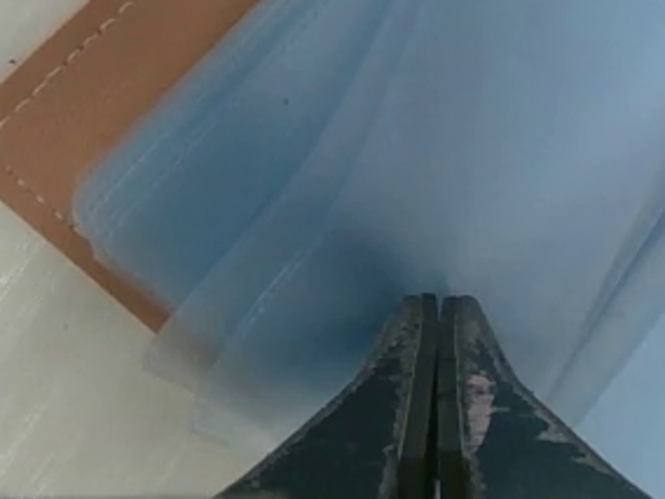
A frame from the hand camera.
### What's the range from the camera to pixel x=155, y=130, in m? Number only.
0.137

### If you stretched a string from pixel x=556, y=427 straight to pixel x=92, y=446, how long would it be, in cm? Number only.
7.3

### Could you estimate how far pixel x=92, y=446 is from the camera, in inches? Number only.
5.6

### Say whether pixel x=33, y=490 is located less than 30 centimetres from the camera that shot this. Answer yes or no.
Yes

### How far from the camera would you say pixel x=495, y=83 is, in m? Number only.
0.148

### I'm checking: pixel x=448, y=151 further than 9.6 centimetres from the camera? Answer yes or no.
Yes

